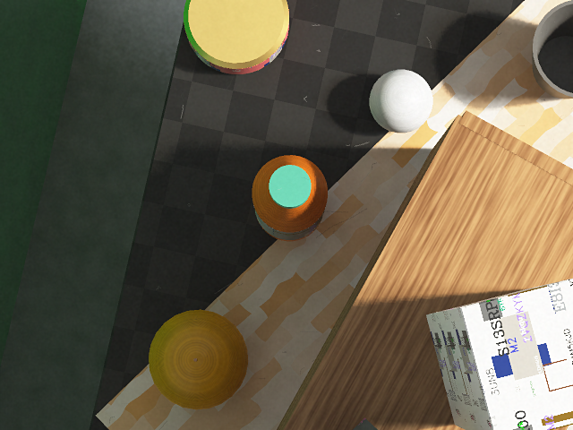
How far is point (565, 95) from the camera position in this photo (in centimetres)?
123.6

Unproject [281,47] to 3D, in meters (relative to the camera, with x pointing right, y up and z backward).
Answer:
(-0.004, 0.136, -1.300)

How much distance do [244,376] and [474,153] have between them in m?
0.283

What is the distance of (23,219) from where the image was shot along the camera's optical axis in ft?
6.393

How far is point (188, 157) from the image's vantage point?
4.281 feet

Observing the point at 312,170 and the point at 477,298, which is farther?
the point at 312,170

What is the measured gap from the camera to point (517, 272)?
108.6cm

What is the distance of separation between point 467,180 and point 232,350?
0.824 feet

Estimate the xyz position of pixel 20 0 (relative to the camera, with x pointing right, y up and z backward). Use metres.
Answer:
(-0.276, 0.222, -1.651)

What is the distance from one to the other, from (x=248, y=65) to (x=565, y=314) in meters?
0.480

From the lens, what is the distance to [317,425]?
1078mm

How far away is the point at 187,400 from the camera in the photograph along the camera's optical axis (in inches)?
48.48

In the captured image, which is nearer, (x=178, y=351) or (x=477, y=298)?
(x=477, y=298)

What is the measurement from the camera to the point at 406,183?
130.3 cm

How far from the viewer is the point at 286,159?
1176mm

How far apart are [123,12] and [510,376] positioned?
1.276m

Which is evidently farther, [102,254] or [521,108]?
[102,254]

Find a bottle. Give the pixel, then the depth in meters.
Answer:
[289,197], 1.131 meters
